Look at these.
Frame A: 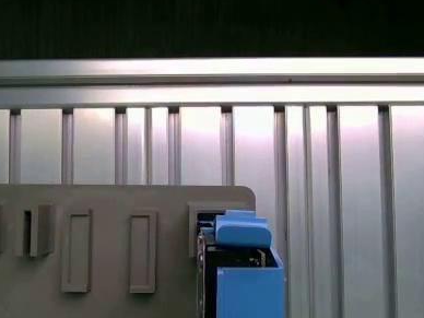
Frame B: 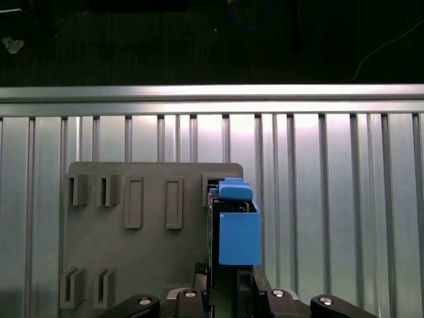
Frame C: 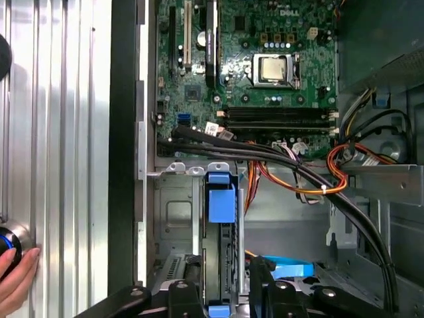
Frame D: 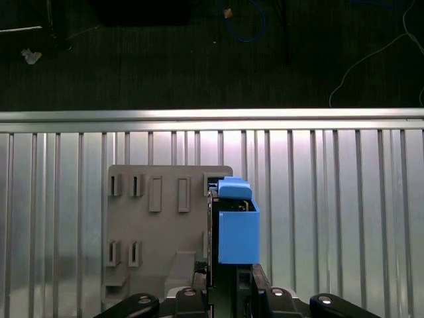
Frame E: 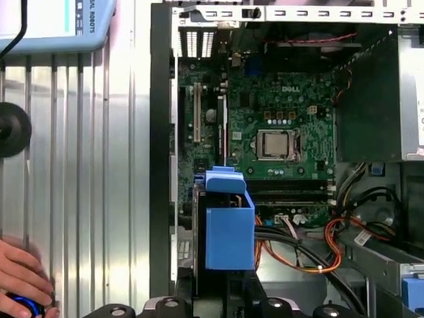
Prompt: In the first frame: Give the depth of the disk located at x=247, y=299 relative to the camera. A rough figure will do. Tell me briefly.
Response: The disk located at x=247, y=299 sits 12 centimetres from the camera.

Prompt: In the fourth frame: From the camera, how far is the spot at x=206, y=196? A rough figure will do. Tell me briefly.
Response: The spot at x=206, y=196 has a depth from the camera of 44 centimetres.

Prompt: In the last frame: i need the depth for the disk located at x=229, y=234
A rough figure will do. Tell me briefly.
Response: The disk located at x=229, y=234 is at a depth of 13 centimetres.

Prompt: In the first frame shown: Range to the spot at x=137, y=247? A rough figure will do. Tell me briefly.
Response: Relative to the camera, the spot at x=137, y=247 sits at a depth of 30 centimetres.

